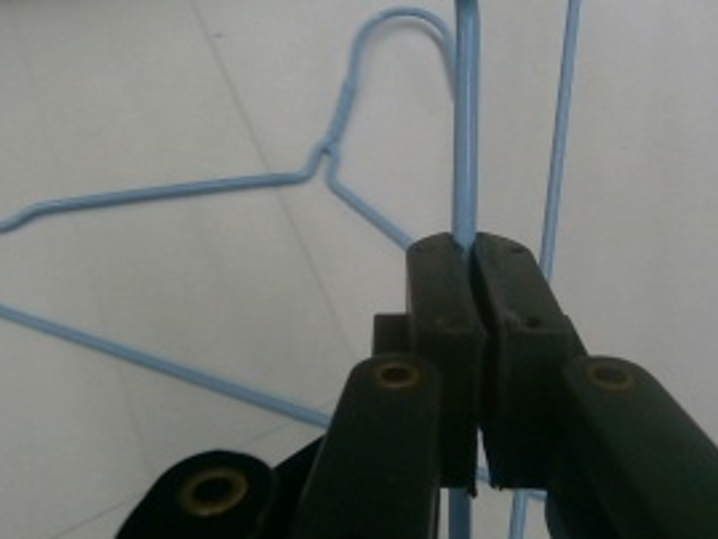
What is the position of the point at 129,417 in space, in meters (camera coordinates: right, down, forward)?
(-0.093, 0.061, 0.248)

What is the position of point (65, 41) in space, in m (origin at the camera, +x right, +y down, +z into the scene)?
(-0.153, -0.120, 0.314)

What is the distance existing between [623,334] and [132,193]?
0.742 feet

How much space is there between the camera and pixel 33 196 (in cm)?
28.8

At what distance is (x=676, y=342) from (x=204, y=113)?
239mm

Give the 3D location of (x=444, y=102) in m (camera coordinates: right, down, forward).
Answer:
(0.041, -0.080, 0.273)

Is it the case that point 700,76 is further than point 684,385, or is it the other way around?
point 700,76

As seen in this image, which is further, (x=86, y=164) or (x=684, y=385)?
(x=86, y=164)

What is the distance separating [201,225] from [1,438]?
118 mm

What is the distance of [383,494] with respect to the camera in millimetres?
54

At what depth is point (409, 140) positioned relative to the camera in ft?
0.89

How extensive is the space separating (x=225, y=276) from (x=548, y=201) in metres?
0.15

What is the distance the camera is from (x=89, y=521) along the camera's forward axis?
237mm

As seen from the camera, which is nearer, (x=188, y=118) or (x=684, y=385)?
(x=684, y=385)

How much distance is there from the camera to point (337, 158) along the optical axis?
270mm

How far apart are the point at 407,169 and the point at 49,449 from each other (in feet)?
0.62

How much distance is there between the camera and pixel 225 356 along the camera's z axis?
250 mm

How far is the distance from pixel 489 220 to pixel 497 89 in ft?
0.22

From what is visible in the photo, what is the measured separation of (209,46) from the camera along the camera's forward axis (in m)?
0.30

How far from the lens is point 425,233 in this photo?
0.834ft

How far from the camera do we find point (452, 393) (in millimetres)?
78

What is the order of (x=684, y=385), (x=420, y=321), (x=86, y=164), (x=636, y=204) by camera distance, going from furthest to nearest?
(x=86, y=164) > (x=636, y=204) > (x=684, y=385) > (x=420, y=321)

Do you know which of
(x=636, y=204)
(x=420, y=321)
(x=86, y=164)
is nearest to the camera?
(x=420, y=321)
